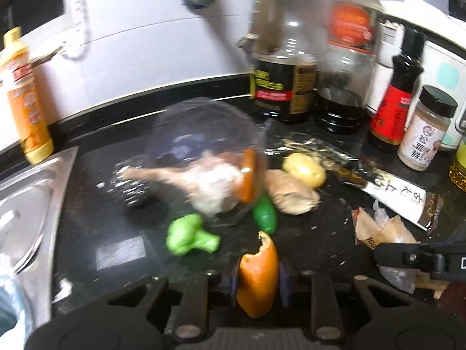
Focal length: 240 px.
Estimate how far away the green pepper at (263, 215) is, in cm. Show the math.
Actual size ≈ 2.1 cm
Endpoints: (254, 220), (275, 209)
Size in pixels = √((275 − 254)² + (220 − 209)²) = 24 px
Distance from the camera = focal length × actual size / size in pixels = 240 × 2.1 / 24 = 21.0 cm
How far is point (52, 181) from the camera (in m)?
0.251
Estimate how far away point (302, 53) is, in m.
0.288
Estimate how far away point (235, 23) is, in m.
0.327
